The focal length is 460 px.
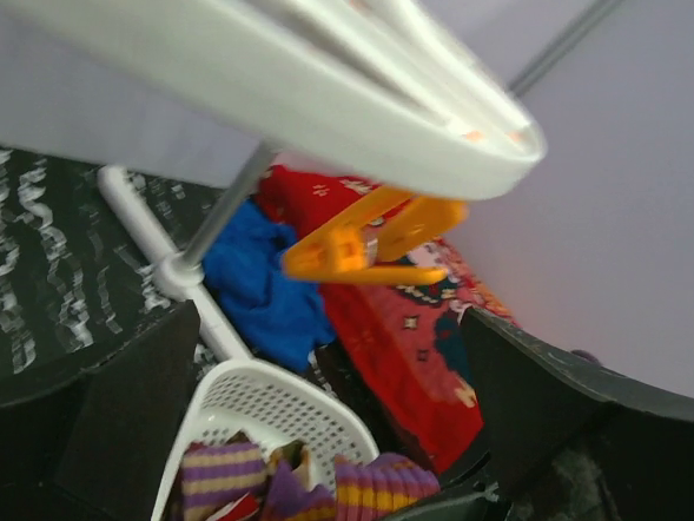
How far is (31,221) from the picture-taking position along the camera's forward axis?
0.527 metres

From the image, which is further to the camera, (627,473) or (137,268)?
(137,268)

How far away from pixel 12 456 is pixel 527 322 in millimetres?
985

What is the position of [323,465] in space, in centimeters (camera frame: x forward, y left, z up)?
(56.9, 2.9, -25.4)

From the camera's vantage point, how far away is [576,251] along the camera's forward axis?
89.7 cm

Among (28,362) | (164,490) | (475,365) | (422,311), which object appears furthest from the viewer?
(422,311)

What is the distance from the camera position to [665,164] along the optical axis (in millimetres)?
809

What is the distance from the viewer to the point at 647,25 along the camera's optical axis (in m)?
0.834

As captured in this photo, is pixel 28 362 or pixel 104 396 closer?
pixel 104 396

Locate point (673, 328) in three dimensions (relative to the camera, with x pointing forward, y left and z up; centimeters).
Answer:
(79.3, -55.9, -11.6)

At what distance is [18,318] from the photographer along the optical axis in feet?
1.475

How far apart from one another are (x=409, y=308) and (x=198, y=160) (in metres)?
0.419

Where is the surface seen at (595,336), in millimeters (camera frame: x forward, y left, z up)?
(869, -467, -143)

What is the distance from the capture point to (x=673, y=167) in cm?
80.2

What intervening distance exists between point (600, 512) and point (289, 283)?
645 mm

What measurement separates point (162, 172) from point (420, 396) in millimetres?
539

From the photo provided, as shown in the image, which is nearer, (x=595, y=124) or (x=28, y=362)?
(x=28, y=362)

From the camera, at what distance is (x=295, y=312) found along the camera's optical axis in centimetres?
68.6

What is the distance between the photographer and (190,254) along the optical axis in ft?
1.896

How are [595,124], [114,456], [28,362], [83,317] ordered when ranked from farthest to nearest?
[595,124]
[83,317]
[28,362]
[114,456]

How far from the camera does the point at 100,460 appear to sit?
0.282ft

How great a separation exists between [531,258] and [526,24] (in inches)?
17.68

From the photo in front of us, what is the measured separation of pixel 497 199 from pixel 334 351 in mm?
513
